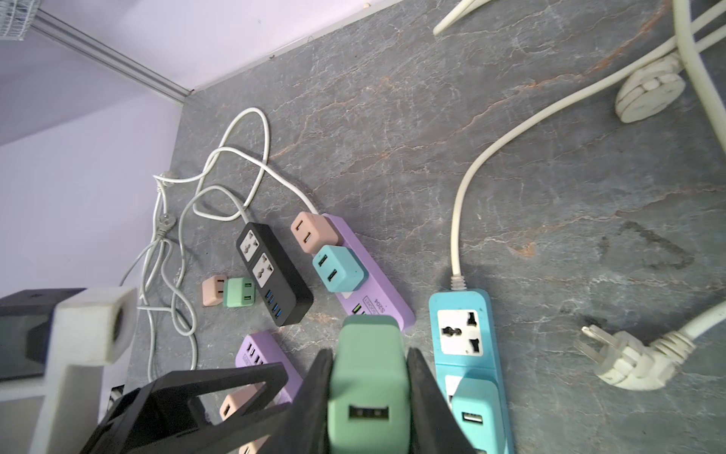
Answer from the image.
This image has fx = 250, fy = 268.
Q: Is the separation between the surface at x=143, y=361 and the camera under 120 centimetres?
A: Yes.
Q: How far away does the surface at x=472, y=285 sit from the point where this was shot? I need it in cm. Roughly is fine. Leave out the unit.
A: 25
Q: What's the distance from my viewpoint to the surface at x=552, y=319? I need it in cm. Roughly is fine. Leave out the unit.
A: 21
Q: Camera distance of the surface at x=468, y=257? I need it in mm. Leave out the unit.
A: 251
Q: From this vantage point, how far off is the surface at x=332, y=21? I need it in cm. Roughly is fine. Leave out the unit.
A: 42
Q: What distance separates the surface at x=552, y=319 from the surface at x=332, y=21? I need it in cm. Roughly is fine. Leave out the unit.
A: 48
